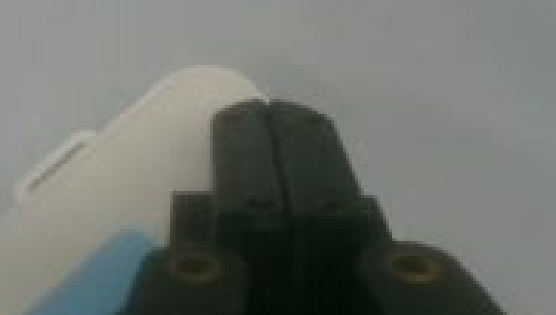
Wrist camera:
Input: Measure how far the power strip @ (84, 208) and pixel (122, 177) are from each other.
Output: approximately 0.8 cm
Input: what depth is the power strip @ (84, 208) at
Output: approximately 11.0 cm
Input: Next: depth of pixel (539, 248) minus depth of pixel (122, 177).
Output: approximately 4.1 cm
